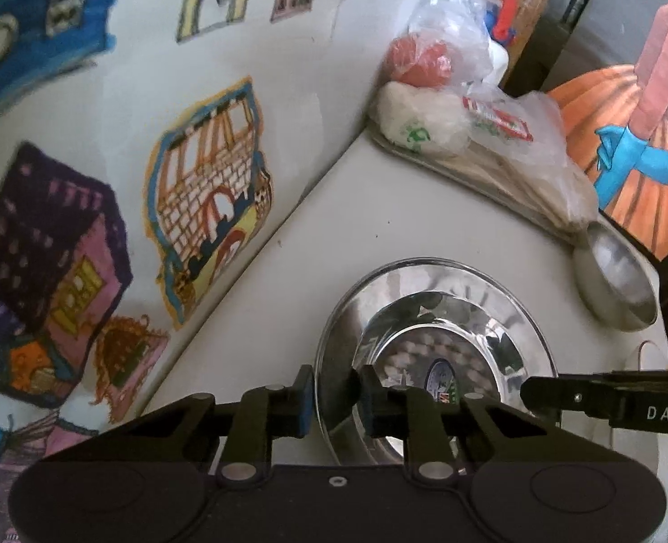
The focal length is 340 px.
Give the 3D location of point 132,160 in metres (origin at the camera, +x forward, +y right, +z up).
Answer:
(0.081, -0.057, 0.033)

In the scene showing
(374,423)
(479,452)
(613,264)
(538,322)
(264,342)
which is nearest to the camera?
(479,452)

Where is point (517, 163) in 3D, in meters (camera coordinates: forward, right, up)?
(0.294, 0.185, 0.112)

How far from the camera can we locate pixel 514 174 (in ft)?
0.986

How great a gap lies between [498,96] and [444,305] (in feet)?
0.896

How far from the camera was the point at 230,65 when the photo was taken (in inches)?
3.93

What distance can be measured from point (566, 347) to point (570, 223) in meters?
0.149

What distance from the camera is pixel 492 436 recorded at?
65 mm

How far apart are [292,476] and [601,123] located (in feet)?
2.716

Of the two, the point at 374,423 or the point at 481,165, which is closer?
the point at 374,423

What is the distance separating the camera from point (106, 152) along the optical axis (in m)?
0.069

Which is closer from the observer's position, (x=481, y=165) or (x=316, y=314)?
(x=316, y=314)

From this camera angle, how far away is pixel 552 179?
0.293m

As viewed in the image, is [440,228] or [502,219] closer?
[440,228]

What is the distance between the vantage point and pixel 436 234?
0.267m

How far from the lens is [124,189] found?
8.3 cm

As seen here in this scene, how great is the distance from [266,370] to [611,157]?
828mm

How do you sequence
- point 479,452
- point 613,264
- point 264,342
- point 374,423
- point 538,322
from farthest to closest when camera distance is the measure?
point 613,264 > point 538,322 > point 264,342 > point 374,423 > point 479,452

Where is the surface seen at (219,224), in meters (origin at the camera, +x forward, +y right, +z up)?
(0.144, -0.051, 0.022)

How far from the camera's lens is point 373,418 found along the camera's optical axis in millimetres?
95

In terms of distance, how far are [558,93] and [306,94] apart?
0.658 metres

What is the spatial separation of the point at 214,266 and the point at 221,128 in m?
0.067

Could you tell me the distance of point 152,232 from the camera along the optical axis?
10.4cm
